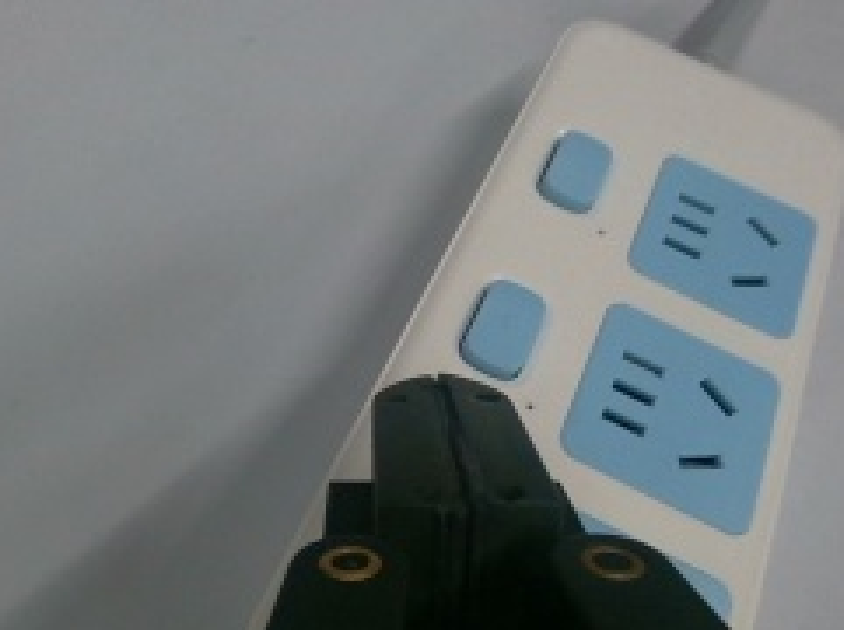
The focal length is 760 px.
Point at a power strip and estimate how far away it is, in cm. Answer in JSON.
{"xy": [534, 250], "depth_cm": 14.3}
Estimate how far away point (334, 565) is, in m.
0.073
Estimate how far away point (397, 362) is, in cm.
13.0
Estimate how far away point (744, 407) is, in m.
0.134
